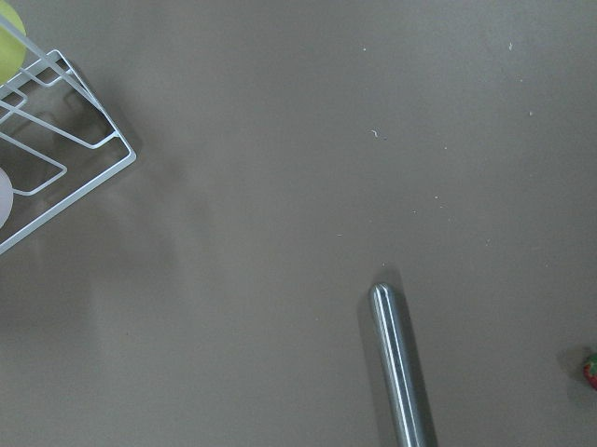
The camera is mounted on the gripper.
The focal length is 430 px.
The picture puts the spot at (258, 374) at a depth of 38.9cm.
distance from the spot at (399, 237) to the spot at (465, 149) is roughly 10.9cm
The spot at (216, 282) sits 40.0cm from the camera.
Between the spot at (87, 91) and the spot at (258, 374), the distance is 30.6cm.
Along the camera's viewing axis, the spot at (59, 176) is 40.4cm out.
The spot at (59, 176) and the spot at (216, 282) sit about 17.8cm from each other.
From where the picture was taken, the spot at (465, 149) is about 41.9cm away.
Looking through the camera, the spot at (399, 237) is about 40.7cm away.
